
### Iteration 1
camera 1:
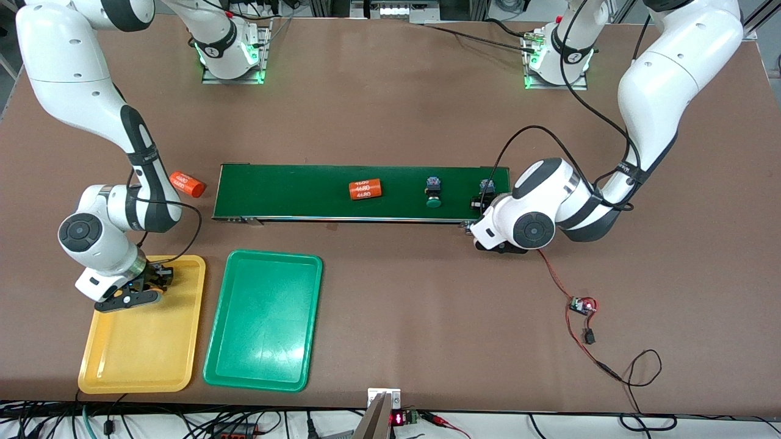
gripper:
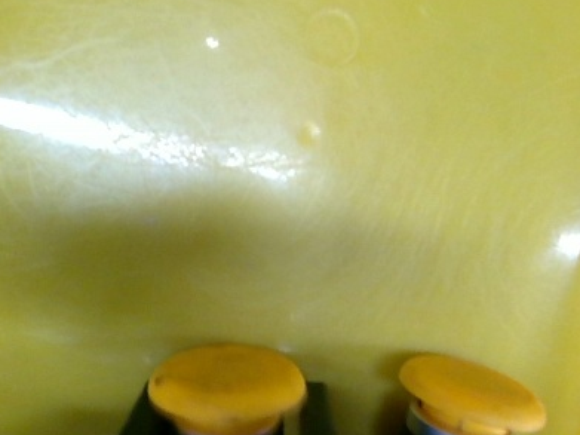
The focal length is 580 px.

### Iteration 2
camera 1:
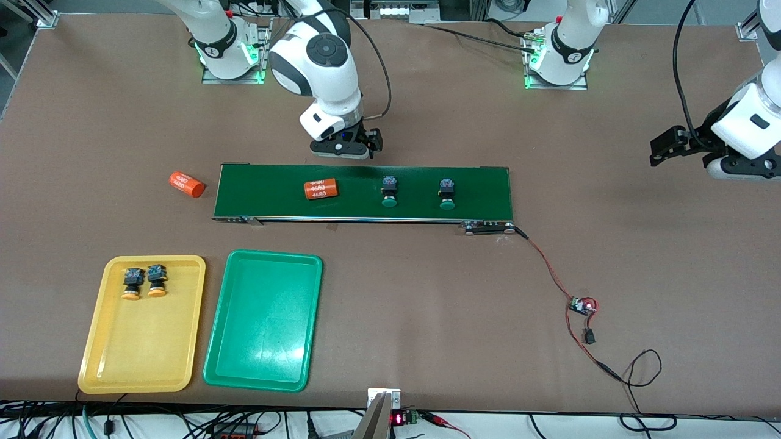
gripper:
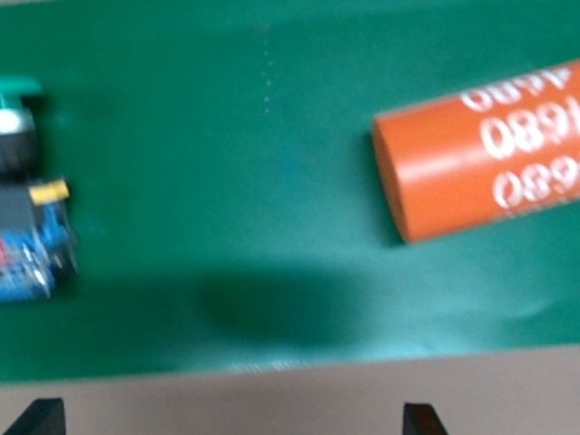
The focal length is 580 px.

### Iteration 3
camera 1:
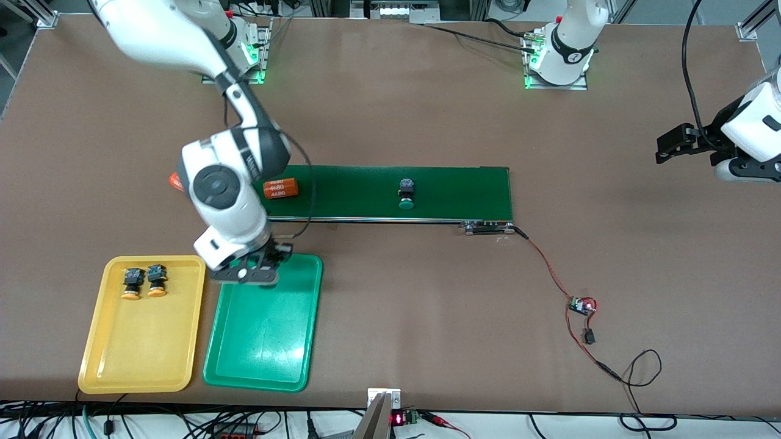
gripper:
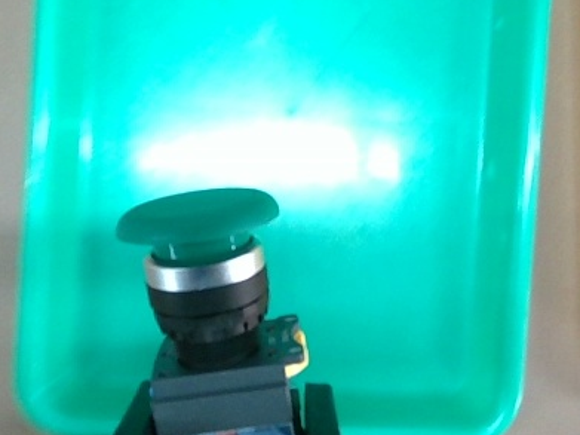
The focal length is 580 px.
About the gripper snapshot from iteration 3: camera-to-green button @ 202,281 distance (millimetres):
129
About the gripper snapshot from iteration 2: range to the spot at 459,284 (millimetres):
215
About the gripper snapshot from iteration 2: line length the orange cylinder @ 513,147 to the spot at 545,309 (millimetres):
70
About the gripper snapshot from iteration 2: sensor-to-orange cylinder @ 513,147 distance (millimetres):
181
